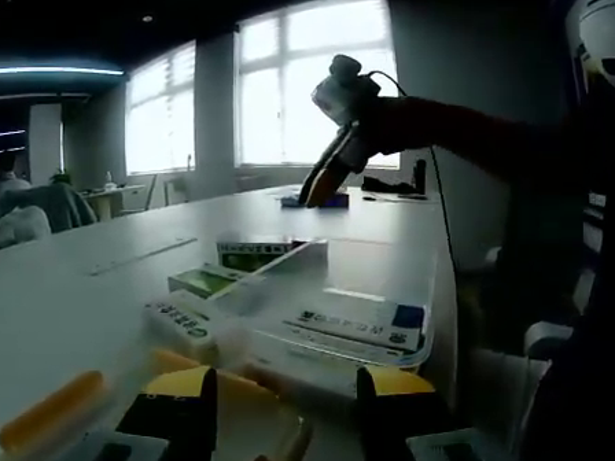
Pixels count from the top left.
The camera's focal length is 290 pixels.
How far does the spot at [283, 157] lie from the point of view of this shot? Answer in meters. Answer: It's 2.836m away.
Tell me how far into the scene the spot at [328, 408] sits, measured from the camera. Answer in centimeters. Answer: About 17.2cm.
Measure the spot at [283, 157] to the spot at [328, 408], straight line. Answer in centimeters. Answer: I get 281.0cm.
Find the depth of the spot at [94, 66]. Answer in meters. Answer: About 2.977m.
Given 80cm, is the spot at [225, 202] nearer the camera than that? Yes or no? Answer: No
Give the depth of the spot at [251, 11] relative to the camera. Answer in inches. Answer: It's roughly 101.0in from the lens.
